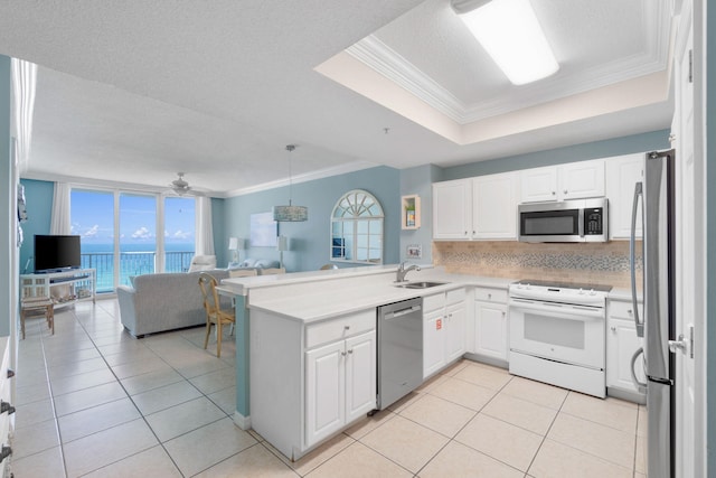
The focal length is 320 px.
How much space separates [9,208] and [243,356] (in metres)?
1.64

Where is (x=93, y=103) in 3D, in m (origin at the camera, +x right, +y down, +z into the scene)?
(-2.75, -1.41, 3.31)

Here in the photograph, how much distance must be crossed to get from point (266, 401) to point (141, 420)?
1079 millimetres

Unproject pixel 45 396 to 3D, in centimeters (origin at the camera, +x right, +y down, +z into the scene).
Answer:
(-271, 137, 276)

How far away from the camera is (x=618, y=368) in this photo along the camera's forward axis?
2656 millimetres

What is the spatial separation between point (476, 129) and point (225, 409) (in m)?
3.55

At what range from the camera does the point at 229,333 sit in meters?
4.71

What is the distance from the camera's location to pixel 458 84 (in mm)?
2803

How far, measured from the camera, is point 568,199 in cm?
316

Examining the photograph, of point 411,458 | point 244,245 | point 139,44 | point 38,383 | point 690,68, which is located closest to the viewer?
point 690,68

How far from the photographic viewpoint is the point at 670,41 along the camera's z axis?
2051mm

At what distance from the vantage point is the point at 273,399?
211cm

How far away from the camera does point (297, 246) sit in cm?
721

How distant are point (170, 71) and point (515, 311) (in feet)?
11.3

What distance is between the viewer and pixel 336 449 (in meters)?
2.09

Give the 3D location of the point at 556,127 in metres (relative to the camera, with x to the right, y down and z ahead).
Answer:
(1.83, -1.03, 2.93)

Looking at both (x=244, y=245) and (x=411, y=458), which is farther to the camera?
(x=244, y=245)

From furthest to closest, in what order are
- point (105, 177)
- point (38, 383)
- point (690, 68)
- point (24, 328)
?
point (105, 177) → point (24, 328) → point (38, 383) → point (690, 68)

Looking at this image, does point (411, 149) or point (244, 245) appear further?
point (244, 245)

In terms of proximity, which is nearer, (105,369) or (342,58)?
(342,58)

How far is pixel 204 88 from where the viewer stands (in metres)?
2.18

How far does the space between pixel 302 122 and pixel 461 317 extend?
2.55 meters

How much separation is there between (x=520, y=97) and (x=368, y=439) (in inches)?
125
